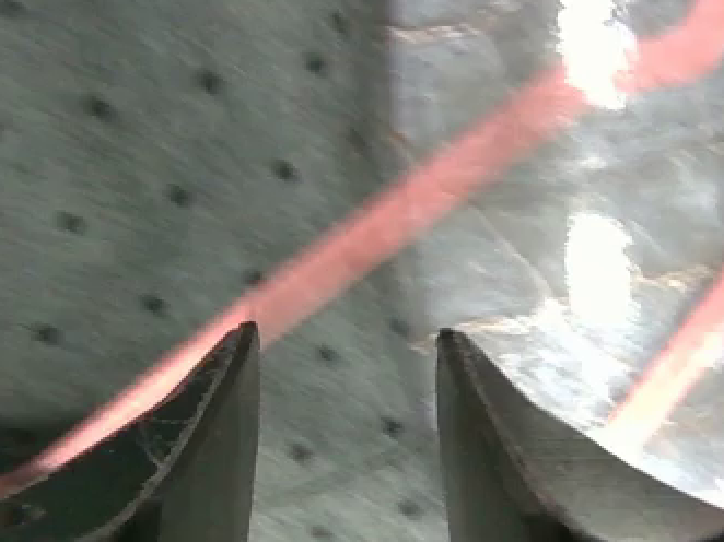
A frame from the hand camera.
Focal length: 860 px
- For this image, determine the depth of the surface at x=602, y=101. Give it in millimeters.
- Roughly 166 mm
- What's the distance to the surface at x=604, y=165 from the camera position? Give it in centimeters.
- Roughly 17.2 cm
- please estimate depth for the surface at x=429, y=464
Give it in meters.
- Roughly 0.195 m
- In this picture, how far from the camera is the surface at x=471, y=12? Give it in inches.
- Roughly 6.3 in
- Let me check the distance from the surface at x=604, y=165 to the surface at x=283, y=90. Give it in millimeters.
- Roughly 66 mm
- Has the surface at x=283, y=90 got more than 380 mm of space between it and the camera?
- No
